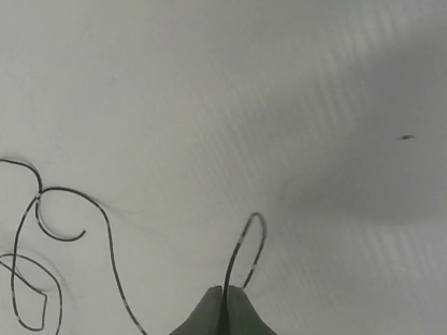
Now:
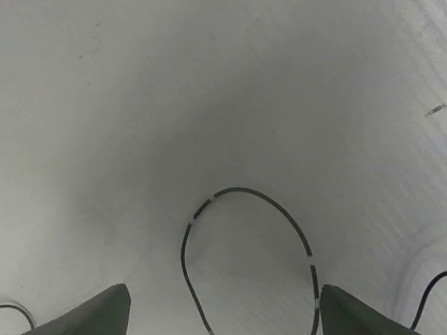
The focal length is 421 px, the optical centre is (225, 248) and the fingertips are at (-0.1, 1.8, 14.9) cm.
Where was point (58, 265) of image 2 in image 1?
[75, 148]
